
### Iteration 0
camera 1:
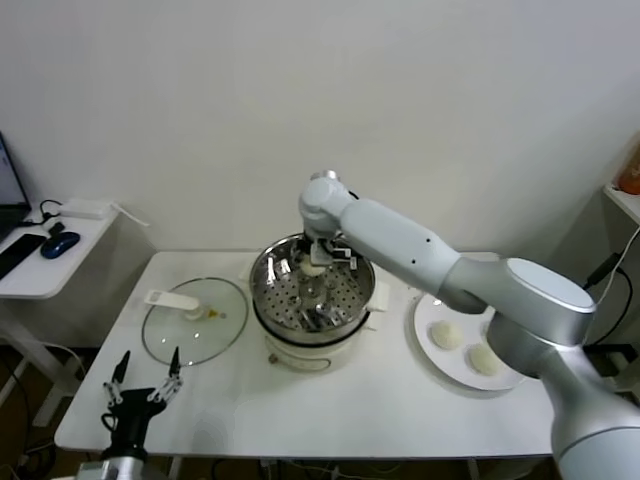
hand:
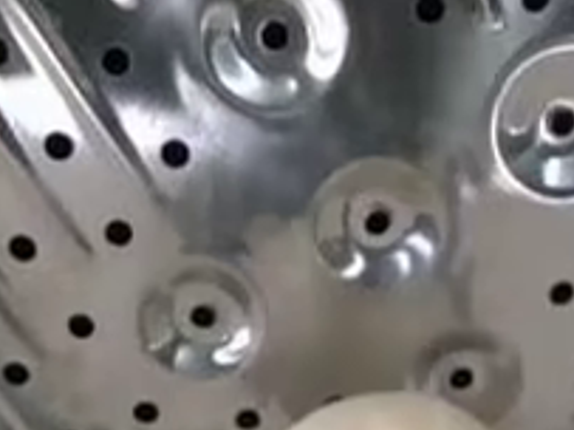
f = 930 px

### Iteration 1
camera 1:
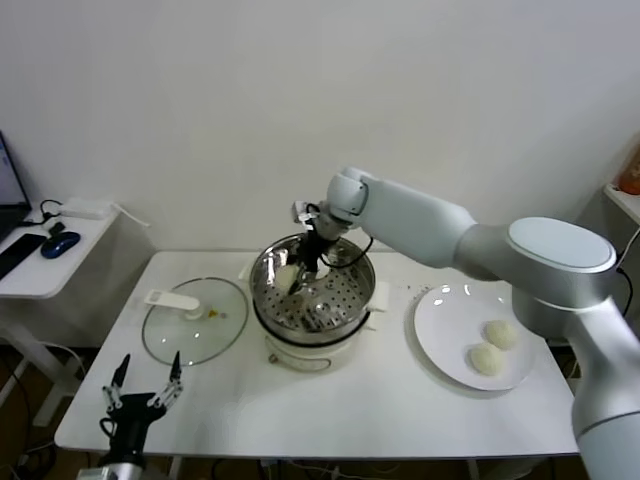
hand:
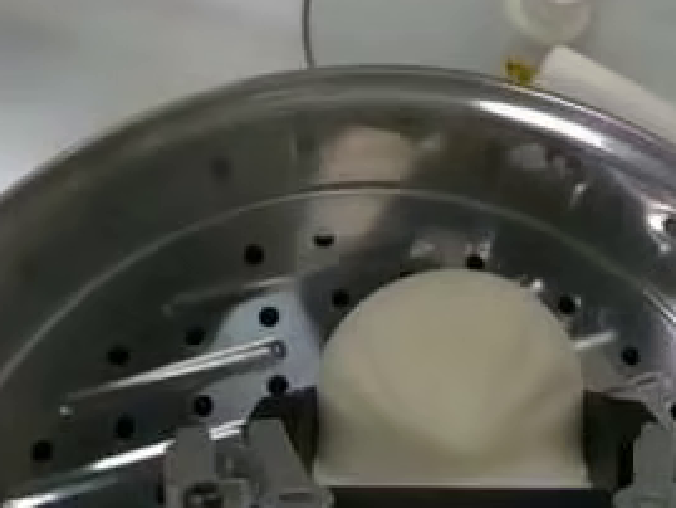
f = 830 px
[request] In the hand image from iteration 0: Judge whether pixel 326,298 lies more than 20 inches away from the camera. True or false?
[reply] False.
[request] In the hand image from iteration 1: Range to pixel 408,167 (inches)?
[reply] About 10.7 inches.
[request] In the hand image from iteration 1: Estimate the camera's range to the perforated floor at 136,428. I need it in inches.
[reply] About 10.6 inches.
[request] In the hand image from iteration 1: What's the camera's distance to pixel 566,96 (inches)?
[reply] About 9.2 inches.
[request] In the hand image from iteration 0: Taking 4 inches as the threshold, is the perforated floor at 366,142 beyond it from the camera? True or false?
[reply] True.
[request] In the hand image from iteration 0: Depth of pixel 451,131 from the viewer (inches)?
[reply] About 9.0 inches.
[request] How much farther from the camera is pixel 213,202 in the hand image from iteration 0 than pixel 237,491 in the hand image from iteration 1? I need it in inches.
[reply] 3.0 inches.
